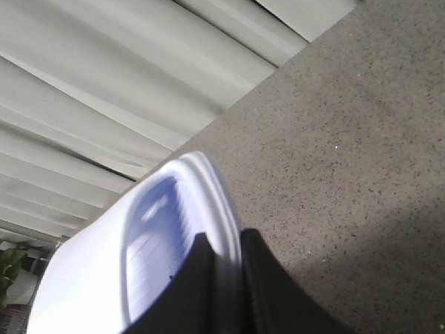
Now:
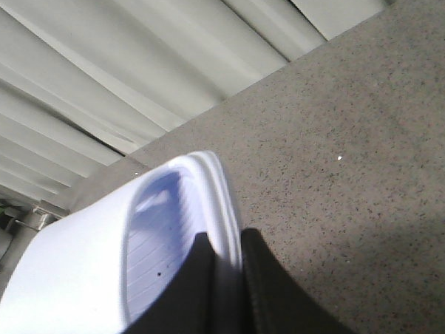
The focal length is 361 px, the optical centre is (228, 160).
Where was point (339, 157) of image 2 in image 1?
[336, 147]
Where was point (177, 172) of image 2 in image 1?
moved
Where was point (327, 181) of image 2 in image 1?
[328, 170]
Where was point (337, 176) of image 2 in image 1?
[336, 165]
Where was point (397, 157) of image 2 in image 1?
[388, 138]
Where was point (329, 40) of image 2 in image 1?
[311, 42]
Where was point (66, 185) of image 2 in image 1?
[83, 218]
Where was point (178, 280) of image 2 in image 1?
on the gripper
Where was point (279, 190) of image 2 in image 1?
[285, 186]
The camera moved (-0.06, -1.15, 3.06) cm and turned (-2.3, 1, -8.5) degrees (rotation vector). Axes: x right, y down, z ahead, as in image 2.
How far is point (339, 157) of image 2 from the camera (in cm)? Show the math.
Match in image 1: (336, 147)
Lens distortion: small
Without the rotation = (336, 147) rotated by (2.3, -1, 8.5) degrees = (331, 148)
Shift in y = 148 - 157 = -9 px, too small to triangulate
Depth by eye ≈ 41.5 cm
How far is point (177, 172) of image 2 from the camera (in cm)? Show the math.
Match in image 1: it moved, so can't triangulate
Depth by eye ≈ 14.7 cm
